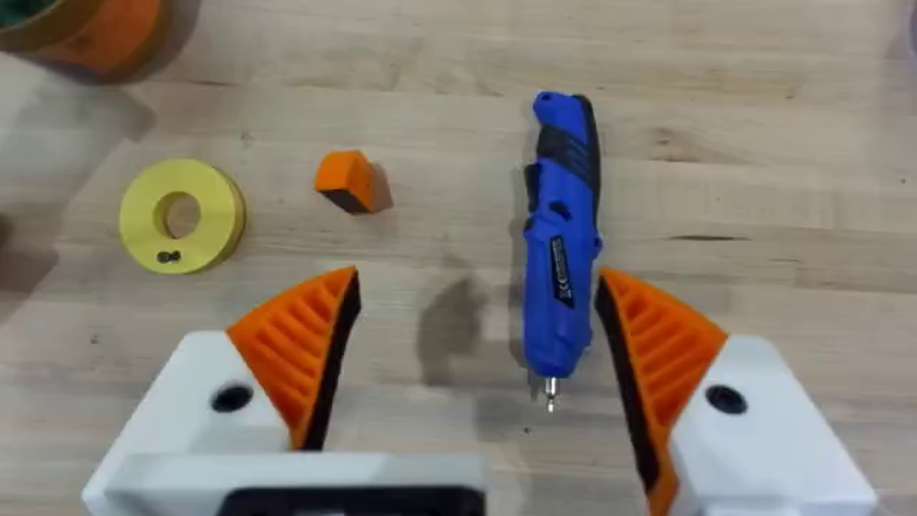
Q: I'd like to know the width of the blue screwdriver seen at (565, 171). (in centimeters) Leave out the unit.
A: 5.1
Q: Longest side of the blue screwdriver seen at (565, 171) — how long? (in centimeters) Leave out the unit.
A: 19.8
